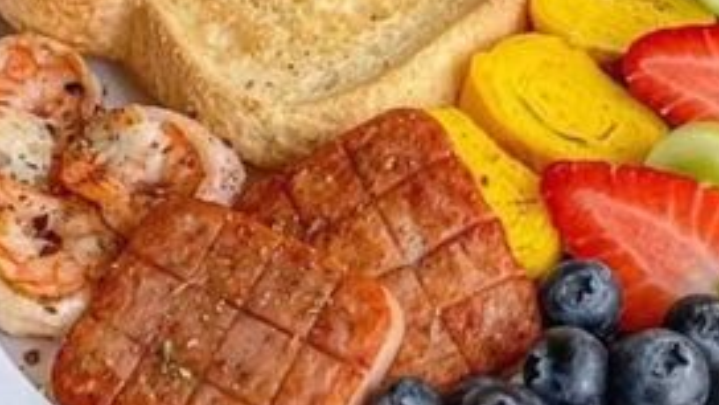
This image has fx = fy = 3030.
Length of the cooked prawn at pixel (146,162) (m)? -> The span of the cooked prawn at pixel (146,162) along its longest direction is 0.040 meters.
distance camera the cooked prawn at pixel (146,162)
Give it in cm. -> In this image, the depth of the cooked prawn at pixel (146,162) is roughly 64.9 centimeters.
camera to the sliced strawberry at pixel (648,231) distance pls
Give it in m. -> In camera coordinates, the sliced strawberry at pixel (648,231) has a depth of 0.636 meters.
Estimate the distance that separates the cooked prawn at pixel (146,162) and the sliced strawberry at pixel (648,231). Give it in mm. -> The direct distance between the cooked prawn at pixel (146,162) and the sliced strawberry at pixel (648,231) works out to 108 millimeters.
